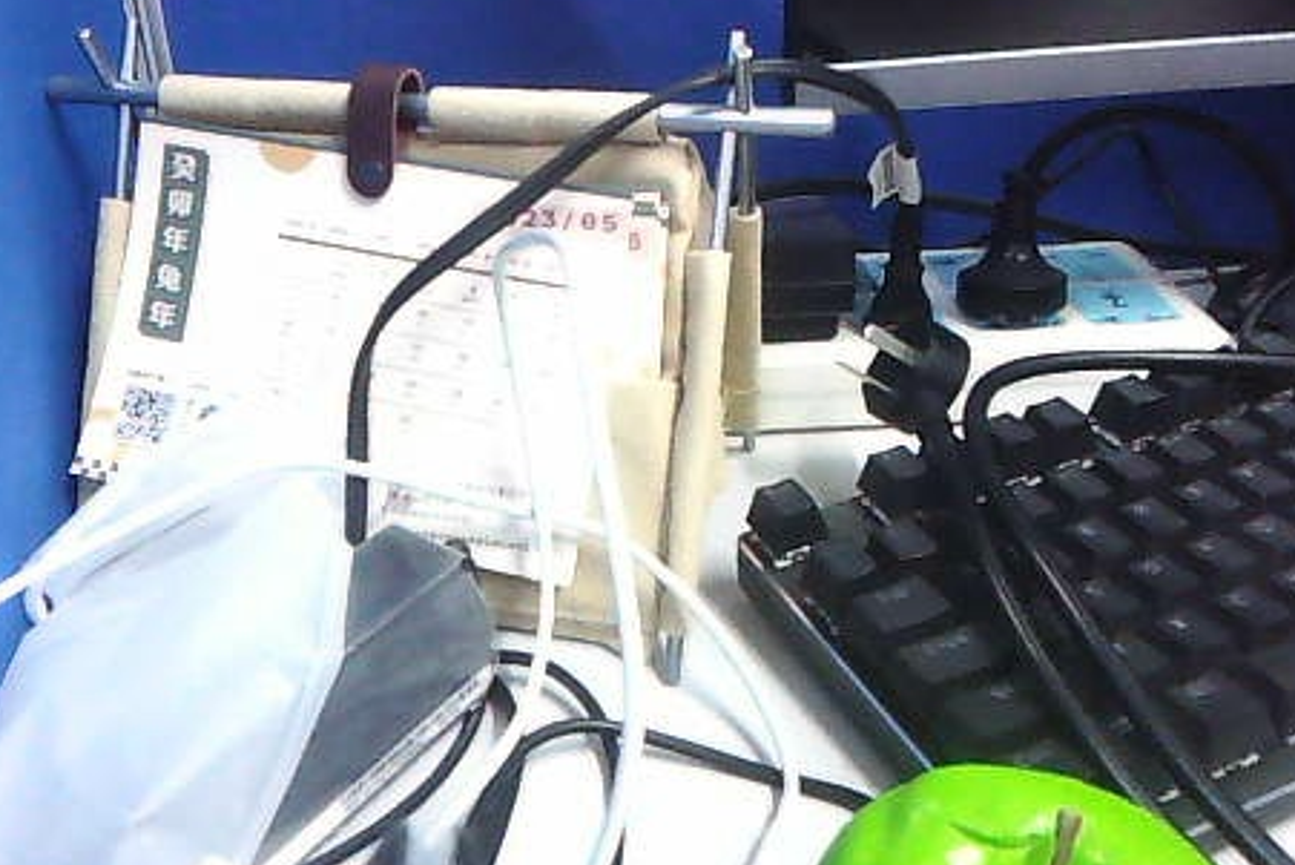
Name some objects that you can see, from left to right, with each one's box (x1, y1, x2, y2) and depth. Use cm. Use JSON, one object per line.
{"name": "white cable", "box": [419, 230, 569, 833], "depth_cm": 32.0}
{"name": "black cable", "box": [514, 718, 873, 813], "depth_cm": 32.8}
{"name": "white power strip", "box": [758, 241, 1229, 431], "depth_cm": 49.3}
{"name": "black power plug", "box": [861, 204, 971, 434], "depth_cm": 40.2}
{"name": "black power plug", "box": [956, 172, 1068, 328], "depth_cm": 47.9}

